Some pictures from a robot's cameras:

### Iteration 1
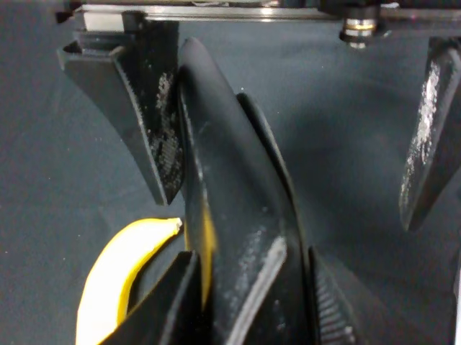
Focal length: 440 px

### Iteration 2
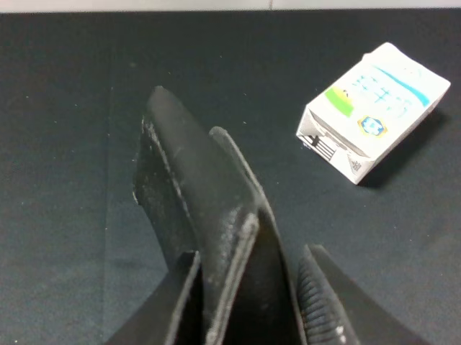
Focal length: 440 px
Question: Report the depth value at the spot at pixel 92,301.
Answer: 11.2 inches

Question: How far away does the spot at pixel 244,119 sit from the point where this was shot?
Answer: 14.6 inches

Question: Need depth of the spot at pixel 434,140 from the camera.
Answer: 14.7 inches

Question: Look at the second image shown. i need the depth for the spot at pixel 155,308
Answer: 3.1 inches

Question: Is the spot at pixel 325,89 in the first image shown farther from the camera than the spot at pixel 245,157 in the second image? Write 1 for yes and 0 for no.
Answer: 1

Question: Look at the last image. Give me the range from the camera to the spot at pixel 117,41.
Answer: 16.1 inches

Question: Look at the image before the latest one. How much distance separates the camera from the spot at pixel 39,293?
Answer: 14.2 inches

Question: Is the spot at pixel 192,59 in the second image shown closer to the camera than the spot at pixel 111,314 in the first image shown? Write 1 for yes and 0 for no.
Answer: 0

